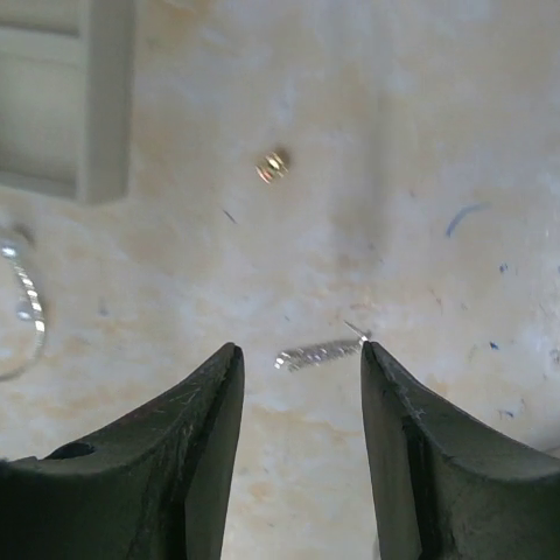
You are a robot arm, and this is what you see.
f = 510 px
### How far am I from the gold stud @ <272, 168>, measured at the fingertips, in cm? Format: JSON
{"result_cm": 10.4}

